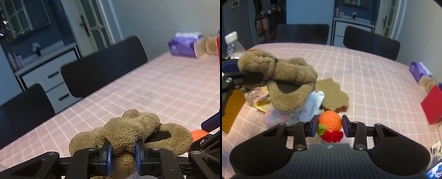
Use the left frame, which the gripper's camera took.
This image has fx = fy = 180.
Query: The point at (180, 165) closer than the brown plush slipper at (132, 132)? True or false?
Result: true
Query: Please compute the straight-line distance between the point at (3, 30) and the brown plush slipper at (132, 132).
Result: 235.7 centimetres
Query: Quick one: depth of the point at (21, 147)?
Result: 55.9 centimetres
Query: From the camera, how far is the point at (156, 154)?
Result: 9.9 centimetres
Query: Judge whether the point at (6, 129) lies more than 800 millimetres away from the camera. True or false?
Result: false
